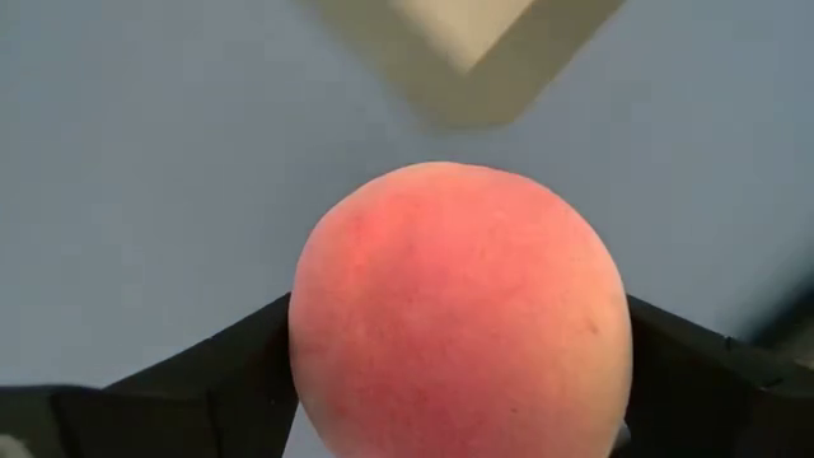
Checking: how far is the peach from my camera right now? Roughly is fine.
Roughly 7 cm.
